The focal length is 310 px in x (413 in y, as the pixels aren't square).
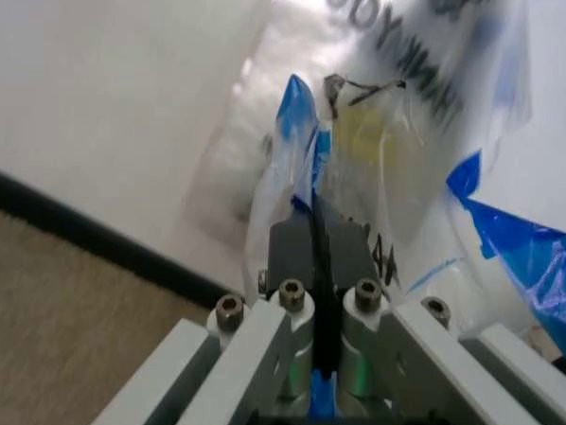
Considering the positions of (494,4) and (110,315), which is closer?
(494,4)

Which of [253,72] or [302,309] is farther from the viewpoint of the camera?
[253,72]

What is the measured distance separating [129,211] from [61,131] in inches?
4.46

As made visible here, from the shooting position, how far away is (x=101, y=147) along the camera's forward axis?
1.307ft

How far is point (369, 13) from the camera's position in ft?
0.991

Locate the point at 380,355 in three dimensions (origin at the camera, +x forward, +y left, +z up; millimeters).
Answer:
(82, -26, -29)

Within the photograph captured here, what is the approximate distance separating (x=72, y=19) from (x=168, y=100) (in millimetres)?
111

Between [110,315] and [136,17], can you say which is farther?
[110,315]

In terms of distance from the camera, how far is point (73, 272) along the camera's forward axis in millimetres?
449

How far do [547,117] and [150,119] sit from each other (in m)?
0.533

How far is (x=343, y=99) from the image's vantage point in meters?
0.335

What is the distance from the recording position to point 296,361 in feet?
0.292

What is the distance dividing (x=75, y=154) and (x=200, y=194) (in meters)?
0.184

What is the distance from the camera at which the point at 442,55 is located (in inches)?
13.17

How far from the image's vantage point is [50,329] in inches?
15.64

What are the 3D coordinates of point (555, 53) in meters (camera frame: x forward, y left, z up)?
(0.377, -0.337, 0.147)

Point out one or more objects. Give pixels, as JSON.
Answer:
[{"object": "bag", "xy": [399, 156]}]

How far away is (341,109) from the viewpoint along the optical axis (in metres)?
0.340
